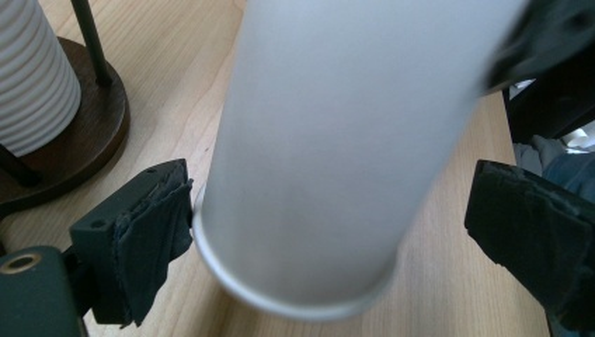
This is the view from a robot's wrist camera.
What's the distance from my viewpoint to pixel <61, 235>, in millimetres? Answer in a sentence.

In this image, the depth of pixel <61, 235> is roughly 136 millimetres.

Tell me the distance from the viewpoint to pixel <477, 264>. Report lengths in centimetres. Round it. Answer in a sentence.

Pixel <477, 264> sits 18 centimetres from the camera.

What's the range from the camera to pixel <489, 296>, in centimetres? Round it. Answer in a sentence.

Along the camera's viewing axis, pixel <489, 296> is 17 centimetres out.

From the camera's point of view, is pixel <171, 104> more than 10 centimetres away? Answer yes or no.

yes

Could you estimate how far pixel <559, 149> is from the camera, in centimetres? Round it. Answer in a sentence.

Seen from the camera, pixel <559, 149> lies at a depth of 29 centimetres.

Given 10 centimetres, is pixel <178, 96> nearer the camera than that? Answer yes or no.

no

